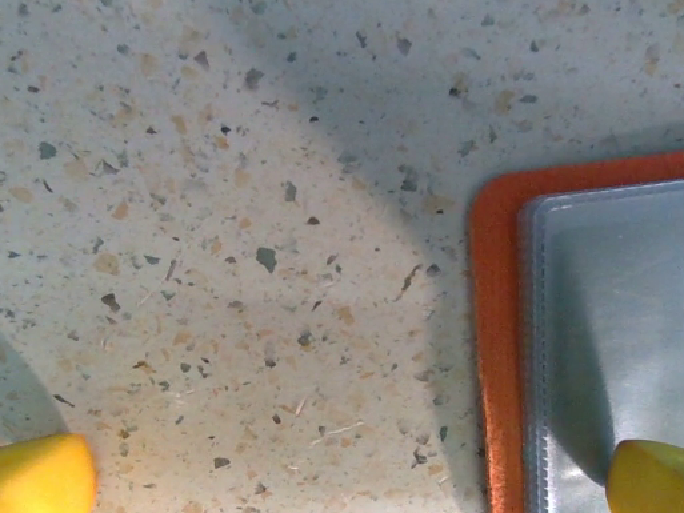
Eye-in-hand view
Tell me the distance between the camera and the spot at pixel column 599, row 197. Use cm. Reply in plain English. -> The depth is 9cm.
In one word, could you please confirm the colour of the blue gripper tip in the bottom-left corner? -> Yellow
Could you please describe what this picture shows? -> A speckled pale surface is seen from above, with a flat orange-edged item with a shiny grey panel on the right and yellow gripper tips at the bottom corners.
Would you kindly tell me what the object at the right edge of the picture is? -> A flat orange-bordered item with a shiny grey panel
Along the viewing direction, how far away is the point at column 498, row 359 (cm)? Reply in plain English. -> Approximately 9cm.
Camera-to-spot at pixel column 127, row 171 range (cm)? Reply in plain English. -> 8cm from the camera.
